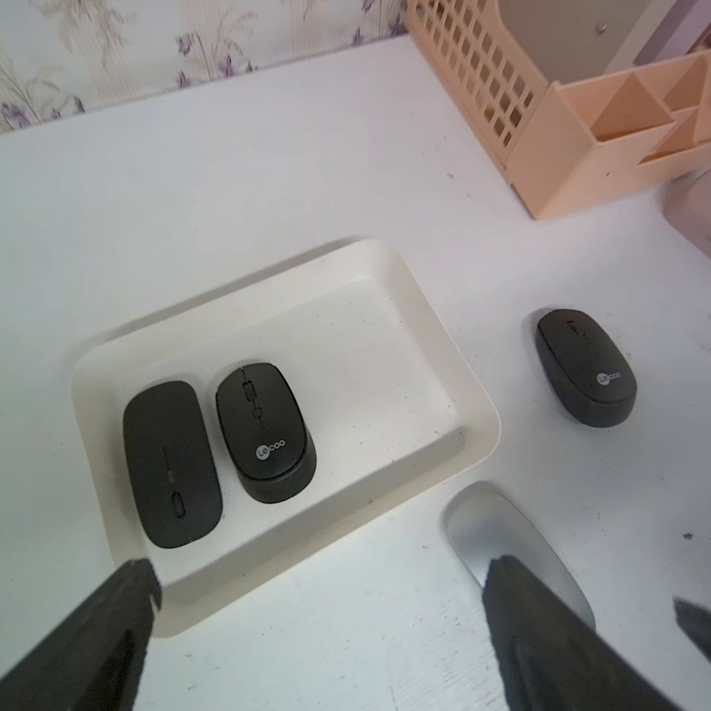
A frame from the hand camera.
Would a 90 mm advance of the TCP along its approach vector fall short of the flat black mouse seen at (170,460)? Return a boolean.
true
In this picture, the flat black mouse seen at (170,460) is left of the gripper or right?
In this image, the flat black mouse seen at (170,460) sits on the gripper's left.
